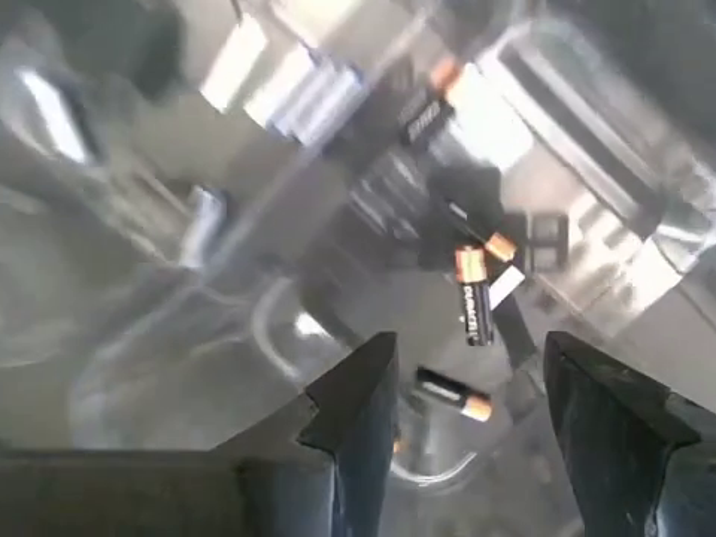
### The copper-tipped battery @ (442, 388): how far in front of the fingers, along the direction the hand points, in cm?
12.9 cm

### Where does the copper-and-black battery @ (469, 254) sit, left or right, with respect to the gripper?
right

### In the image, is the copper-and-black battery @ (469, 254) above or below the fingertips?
above

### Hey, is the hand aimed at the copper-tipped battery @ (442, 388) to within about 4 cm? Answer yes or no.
no

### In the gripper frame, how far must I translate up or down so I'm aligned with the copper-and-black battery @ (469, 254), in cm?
2.3 cm down

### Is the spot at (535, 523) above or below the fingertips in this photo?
below

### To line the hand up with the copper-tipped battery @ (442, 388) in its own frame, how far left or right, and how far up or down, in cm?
0.2 cm right, then 9.6 cm down

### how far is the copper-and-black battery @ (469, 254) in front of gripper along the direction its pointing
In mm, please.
139 mm

